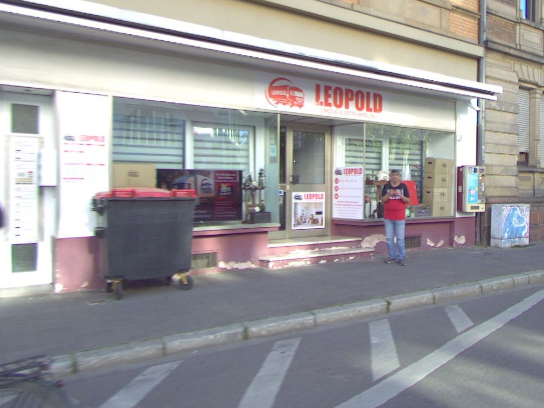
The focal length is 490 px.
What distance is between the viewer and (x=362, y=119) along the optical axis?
368 inches

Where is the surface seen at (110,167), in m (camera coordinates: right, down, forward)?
(-2.22, -0.49, 7.13)

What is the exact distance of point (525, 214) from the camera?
11066mm

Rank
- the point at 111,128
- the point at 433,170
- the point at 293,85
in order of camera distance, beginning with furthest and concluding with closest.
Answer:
the point at 433,170 → the point at 293,85 → the point at 111,128

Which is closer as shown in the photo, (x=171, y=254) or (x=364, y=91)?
(x=171, y=254)

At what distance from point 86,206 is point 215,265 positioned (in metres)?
2.15

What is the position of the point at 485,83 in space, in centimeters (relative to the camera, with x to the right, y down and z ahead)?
(446, -244, 962)

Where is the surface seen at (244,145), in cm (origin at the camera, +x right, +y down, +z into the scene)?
(-50, -105, 916)

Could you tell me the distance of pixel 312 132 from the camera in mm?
10631

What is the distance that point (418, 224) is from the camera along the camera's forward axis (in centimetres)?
1025

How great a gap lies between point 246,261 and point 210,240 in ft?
2.48

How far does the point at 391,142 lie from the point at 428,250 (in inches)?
102

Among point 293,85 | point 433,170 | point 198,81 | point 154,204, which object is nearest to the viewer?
point 154,204

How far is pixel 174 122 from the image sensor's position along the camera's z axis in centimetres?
851

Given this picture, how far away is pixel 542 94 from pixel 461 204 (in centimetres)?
463

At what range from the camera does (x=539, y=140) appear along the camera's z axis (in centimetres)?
1236

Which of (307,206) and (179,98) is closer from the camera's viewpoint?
(179,98)

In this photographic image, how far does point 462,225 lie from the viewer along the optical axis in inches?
424

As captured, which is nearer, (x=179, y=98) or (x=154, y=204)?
(x=154, y=204)

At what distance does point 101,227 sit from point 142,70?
2.27 meters

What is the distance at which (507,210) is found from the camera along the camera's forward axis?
10.7 metres

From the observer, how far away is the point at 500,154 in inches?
448

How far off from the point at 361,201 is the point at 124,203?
15.4 ft
